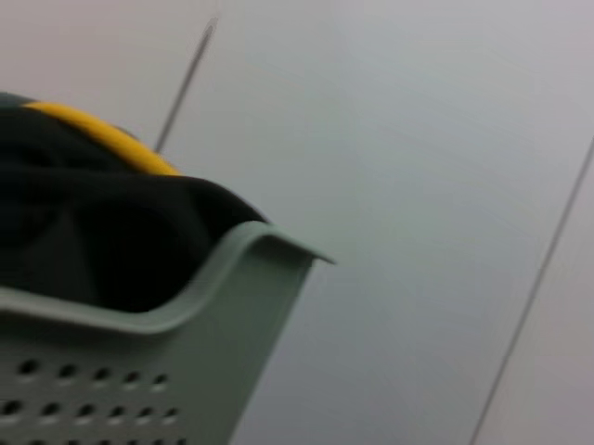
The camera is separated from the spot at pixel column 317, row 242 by forty-five centimetres.
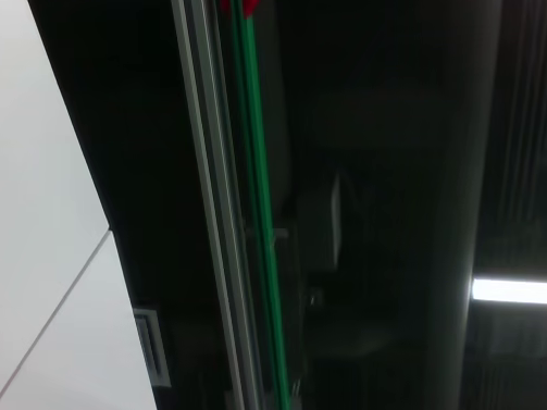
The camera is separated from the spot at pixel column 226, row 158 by two hundred fifty-three centimetres.
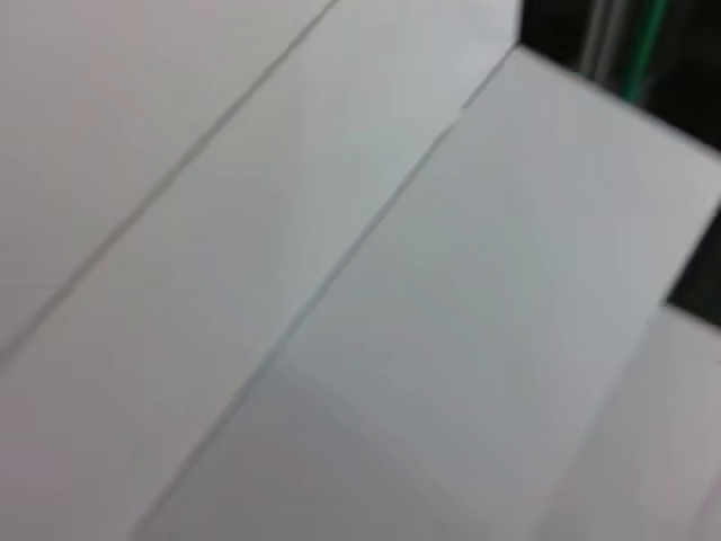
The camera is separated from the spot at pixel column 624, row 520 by one hundred sixteen centimetres.
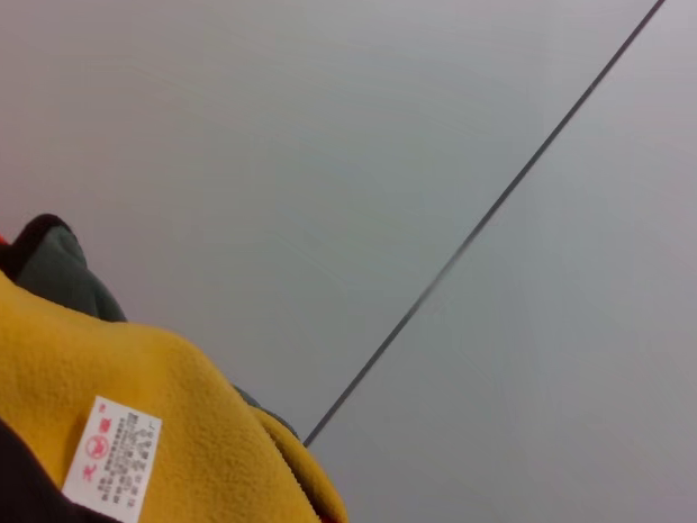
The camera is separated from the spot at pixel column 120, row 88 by forty-four centimetres.
